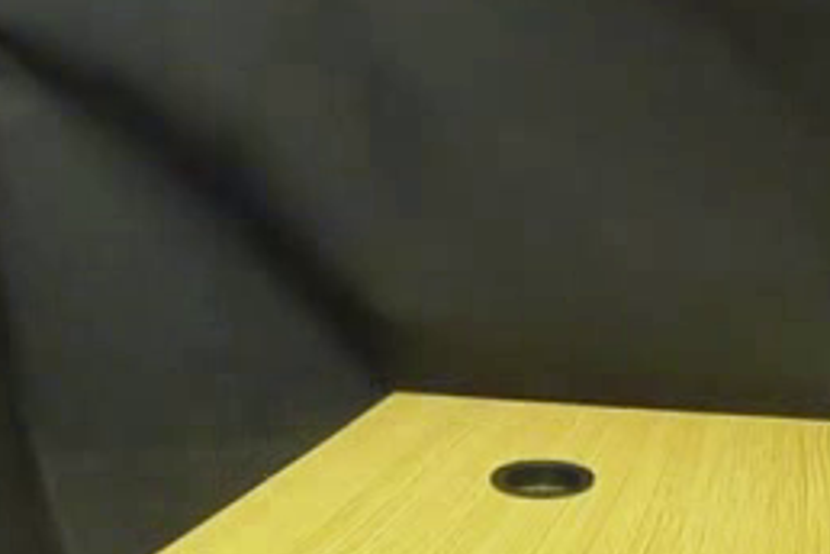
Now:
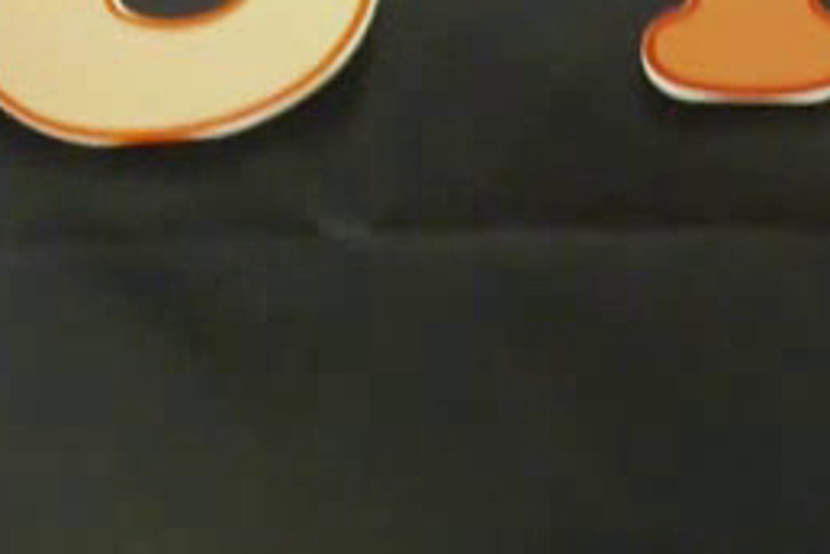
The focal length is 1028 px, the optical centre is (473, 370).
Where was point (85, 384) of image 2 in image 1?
[624, 77]
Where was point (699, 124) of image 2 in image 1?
out of view
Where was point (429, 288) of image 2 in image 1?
out of view
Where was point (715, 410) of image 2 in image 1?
out of view
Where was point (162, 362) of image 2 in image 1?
[711, 56]
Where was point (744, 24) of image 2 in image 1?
out of view
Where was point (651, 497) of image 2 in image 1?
out of view
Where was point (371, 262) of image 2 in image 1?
out of view
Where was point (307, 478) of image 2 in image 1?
out of view
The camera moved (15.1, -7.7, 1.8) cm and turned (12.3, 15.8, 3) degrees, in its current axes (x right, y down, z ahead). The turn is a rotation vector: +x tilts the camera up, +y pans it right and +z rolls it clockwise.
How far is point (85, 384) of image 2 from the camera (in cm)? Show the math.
In image 1: (624, 77)
Lens distortion: too large to triangulate
Estimated depth ~ 59.3 cm
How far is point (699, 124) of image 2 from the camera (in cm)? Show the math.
In image 1: out of view, so can't triangulate
Estimated depth ~ 53.6 cm
